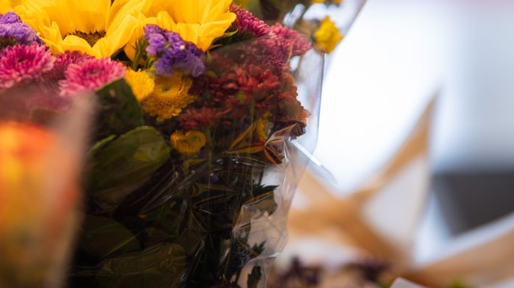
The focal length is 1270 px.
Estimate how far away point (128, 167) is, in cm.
76.9
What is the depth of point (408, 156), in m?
1.136
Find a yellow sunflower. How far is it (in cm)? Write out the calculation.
Location: (82, 12)
Edge pixels: (17, 6), (140, 23)
Size in pixels = sqrt((140 - 17)^2 + (23 - 6)^2) = 124 px
Real size: about 8.1 cm
Depth = focal length * real size / size in pixels = 1270 * 8.1 / 124 = 83.0 cm
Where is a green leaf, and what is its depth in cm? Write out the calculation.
Location: (124, 164)
Edge pixels: (90, 194), (160, 134)
Size in pixels = sqrt((160 - 90)^2 + (194 - 134)^2) = 92 px
Real size: about 5.6 cm
Depth = focal length * real size / size in pixels = 1270 * 5.6 / 92 = 77.3 cm
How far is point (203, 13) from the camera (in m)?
0.813
